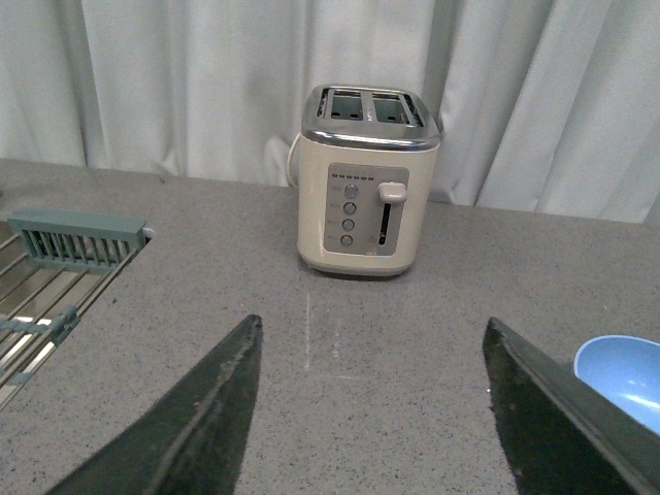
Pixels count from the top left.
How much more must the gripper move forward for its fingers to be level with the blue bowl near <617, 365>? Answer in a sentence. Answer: The along-axis distance from the fingertips to the blue bowl near <617, 365> works out to 0.193 m.
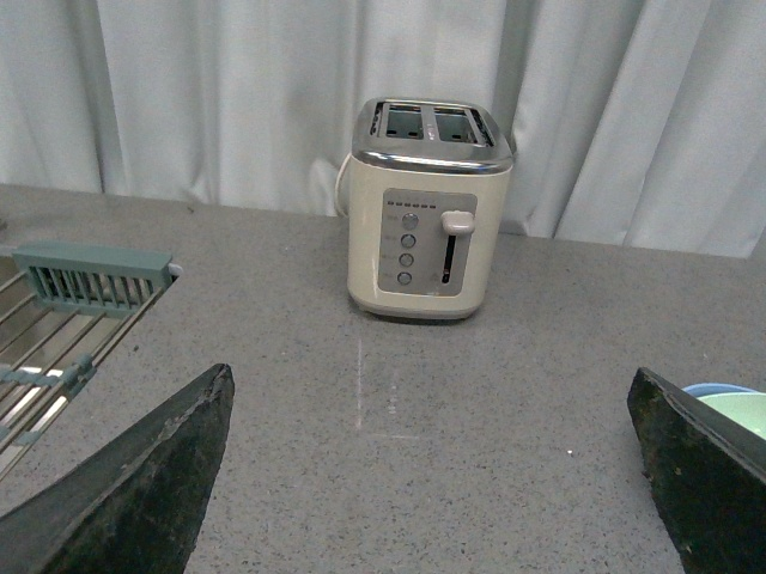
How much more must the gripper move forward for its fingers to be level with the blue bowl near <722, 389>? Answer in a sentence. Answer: The along-axis distance from the fingertips to the blue bowl near <722, 389> works out to 0.212 m.
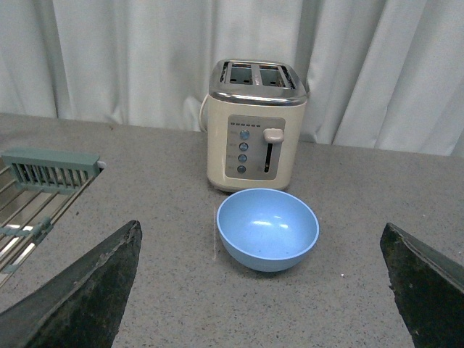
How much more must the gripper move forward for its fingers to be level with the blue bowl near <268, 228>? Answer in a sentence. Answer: The along-axis distance from the fingertips to the blue bowl near <268, 228> works out to 0.263 m.
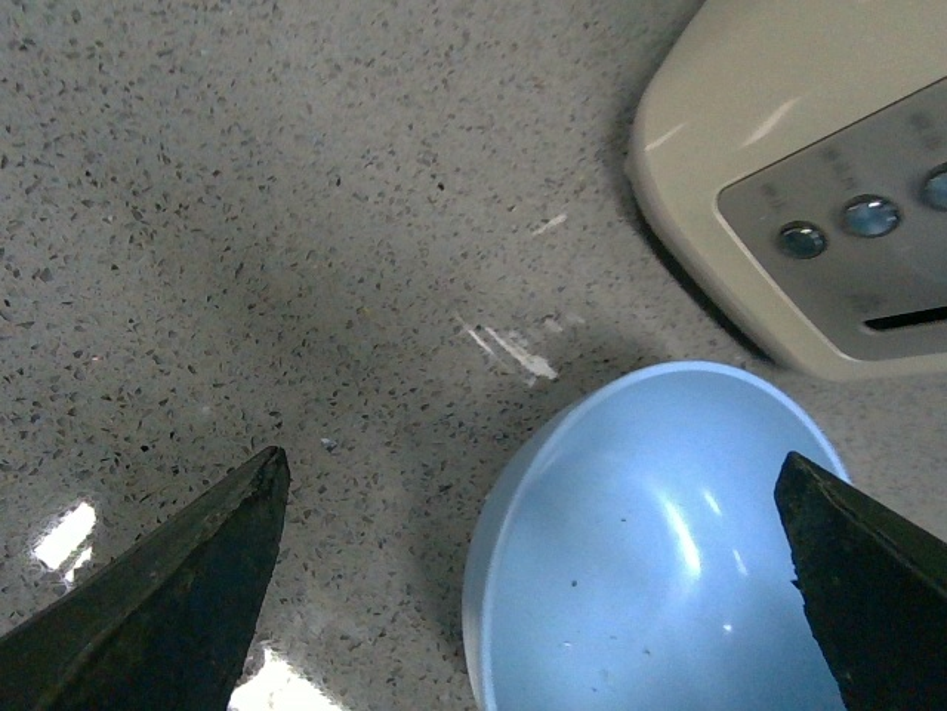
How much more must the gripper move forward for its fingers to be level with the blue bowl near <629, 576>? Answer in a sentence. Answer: The along-axis distance from the fingertips to the blue bowl near <629, 576> works out to 0.062 m.
